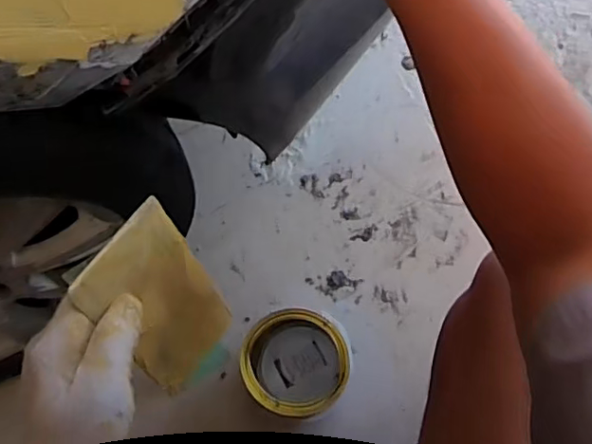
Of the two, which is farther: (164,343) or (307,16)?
(307,16)

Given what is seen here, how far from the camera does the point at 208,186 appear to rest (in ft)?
3.489

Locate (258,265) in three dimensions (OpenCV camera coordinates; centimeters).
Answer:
(-6.8, 7.8, 102.9)

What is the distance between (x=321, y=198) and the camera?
1060 millimetres

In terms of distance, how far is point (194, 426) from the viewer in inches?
33.77

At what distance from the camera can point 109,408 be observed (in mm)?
358

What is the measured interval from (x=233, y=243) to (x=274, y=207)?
101 millimetres

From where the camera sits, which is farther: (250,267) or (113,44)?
(250,267)

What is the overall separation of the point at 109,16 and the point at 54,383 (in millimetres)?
245

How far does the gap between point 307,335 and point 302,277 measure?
0.107 m

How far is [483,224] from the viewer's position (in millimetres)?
401

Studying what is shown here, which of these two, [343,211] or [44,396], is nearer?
[44,396]

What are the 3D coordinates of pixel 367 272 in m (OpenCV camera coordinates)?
(0.127, 0.090, 1.012)

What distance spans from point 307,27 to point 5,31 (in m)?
0.294

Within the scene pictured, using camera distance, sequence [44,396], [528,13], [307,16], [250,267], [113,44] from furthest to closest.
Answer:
[528,13], [250,267], [307,16], [113,44], [44,396]

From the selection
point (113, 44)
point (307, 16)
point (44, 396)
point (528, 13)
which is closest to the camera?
point (44, 396)

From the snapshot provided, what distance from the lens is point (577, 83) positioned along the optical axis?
3.669 feet

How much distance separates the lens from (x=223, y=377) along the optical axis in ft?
3.161

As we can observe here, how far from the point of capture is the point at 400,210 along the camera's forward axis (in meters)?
1.050

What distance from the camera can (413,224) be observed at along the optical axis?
1044 millimetres

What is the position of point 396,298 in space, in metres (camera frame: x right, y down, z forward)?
(0.175, 0.134, 0.998)

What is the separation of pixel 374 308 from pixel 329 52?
498 millimetres

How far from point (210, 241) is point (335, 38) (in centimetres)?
51.8
